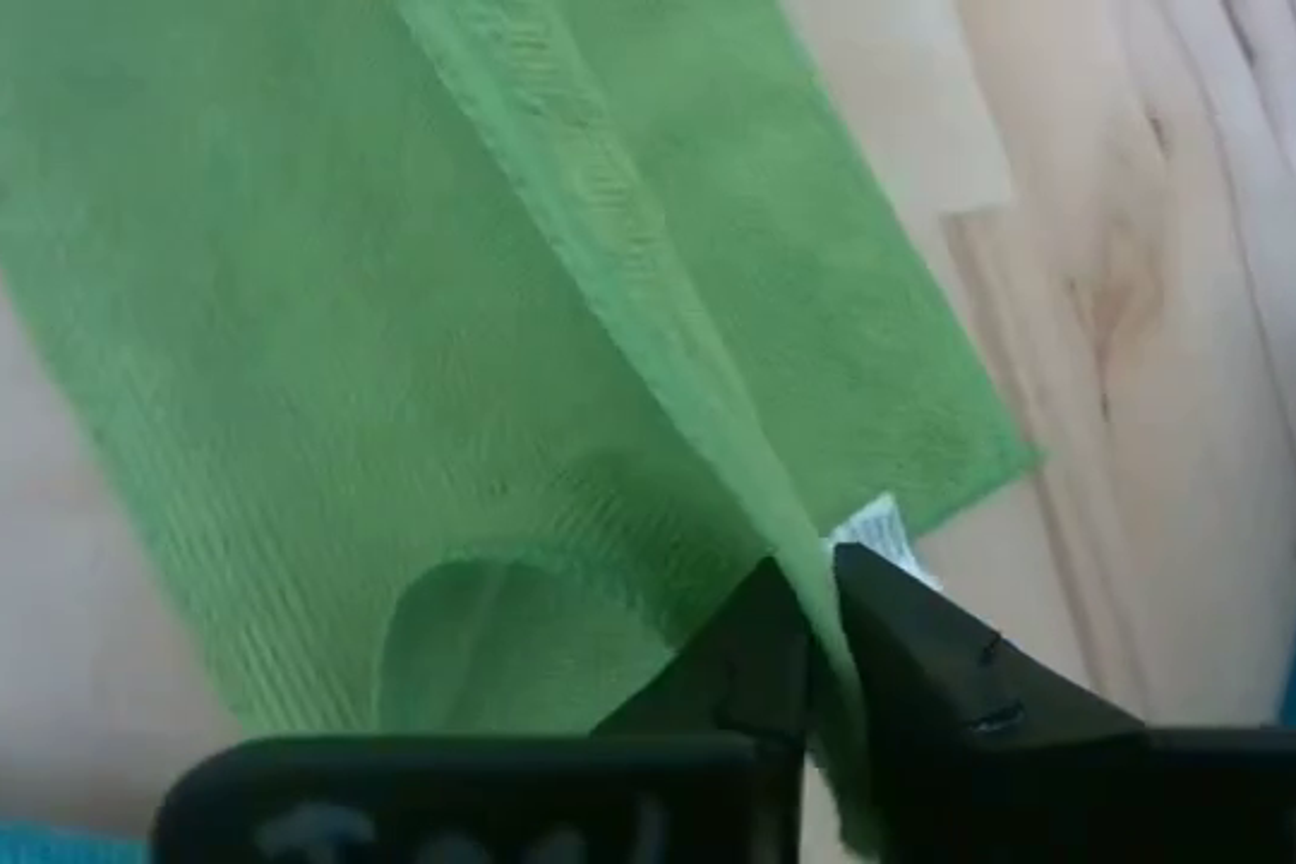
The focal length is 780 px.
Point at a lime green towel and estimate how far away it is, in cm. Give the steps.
Position in the image: (478, 298)
Endpoints: (51, 365), (978, 365)
Span in pixels = 978 - 51 = 927 px
True span ~ 16.8 cm
Distance = focal length * true span / span in pixels = 780 * 16.8 / 927 = 14.1 cm
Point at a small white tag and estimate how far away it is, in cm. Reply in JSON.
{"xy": [877, 519], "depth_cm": 15.5}
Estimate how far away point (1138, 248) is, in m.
0.179
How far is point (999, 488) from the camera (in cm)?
16.3
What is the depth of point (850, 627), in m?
0.086
